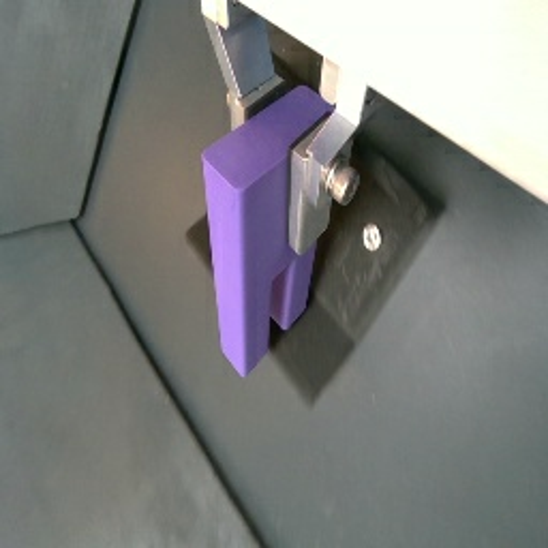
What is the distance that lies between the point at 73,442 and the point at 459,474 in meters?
0.294

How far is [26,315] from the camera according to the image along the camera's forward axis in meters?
0.329

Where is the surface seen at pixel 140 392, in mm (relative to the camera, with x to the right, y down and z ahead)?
(-115, 80, 299)

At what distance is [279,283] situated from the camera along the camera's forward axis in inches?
6.81

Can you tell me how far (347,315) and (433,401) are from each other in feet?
0.196

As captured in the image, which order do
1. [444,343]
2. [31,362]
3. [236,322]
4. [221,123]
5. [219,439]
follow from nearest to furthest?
1. [236,322]
2. [444,343]
3. [221,123]
4. [219,439]
5. [31,362]

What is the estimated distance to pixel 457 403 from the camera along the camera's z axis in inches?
7.21

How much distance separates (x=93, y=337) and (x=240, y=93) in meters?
0.269

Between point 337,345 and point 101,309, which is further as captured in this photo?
point 101,309

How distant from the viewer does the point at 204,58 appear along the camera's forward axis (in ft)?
0.834

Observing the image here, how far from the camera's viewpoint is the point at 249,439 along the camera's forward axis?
265 millimetres

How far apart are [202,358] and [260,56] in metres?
0.204

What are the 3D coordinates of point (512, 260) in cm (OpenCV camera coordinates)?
(12.1, -0.5, 16.4)

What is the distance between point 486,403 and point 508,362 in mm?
20

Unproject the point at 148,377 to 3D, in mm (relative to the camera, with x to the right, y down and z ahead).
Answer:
(-109, 71, 304)

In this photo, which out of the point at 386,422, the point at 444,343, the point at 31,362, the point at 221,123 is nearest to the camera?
the point at 444,343

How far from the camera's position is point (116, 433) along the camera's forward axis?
0.288m

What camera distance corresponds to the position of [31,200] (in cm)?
34.3

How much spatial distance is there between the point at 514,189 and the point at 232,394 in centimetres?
21.2

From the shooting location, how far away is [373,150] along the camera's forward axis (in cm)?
18.8

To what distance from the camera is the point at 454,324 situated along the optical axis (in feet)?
0.591

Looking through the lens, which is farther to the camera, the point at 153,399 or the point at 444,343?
the point at 153,399
